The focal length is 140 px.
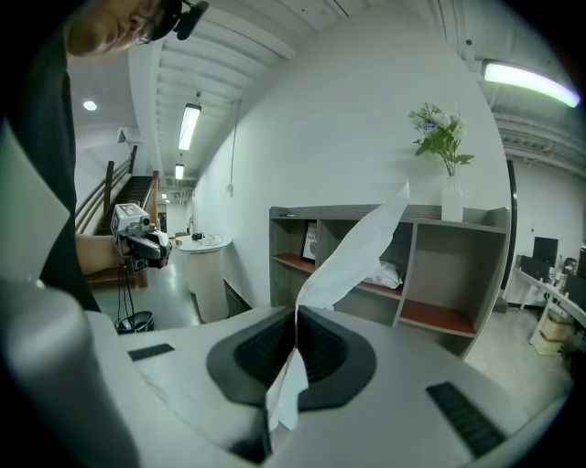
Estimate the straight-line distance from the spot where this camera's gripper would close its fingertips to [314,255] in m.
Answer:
0.543

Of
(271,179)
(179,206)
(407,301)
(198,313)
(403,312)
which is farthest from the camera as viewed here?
(179,206)

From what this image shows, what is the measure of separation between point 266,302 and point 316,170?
1027mm

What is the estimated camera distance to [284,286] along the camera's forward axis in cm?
82.0

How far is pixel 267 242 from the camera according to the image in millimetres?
977

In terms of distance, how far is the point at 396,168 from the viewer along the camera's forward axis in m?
0.400

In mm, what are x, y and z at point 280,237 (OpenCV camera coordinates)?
(-80, 9, 772)

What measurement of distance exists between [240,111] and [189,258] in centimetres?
177.4

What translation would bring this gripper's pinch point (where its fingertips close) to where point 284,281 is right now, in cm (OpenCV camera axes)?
(-5.7, 23.1, 71.0)

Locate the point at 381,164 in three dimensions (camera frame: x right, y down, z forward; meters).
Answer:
(0.323, -0.265, 0.435)

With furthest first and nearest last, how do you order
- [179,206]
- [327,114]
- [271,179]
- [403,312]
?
1. [179,206]
2. [271,179]
3. [327,114]
4. [403,312]

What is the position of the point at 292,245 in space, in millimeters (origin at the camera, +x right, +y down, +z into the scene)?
(-13, 57, 791)

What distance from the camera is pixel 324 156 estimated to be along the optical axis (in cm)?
60.1

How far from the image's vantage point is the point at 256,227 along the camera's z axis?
107.7 centimetres

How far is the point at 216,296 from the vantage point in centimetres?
110.6

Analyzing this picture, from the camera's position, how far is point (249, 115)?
1.134 meters

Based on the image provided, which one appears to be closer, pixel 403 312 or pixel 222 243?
pixel 403 312

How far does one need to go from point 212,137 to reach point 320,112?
263.4 centimetres

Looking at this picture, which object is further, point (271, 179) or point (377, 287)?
point (271, 179)

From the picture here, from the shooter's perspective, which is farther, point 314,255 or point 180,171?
point 180,171

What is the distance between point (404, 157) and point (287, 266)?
0.775 metres

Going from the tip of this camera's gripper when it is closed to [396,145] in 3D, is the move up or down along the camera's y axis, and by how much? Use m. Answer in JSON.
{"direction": "up", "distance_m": 0.381}

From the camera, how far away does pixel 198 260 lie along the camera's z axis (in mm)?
973

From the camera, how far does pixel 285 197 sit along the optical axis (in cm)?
81.2

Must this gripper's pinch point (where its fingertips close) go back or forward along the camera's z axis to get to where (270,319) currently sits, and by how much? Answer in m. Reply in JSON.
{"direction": "back", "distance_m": 0.024}

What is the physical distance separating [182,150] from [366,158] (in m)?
3.675

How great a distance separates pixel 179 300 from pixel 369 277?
2.054m
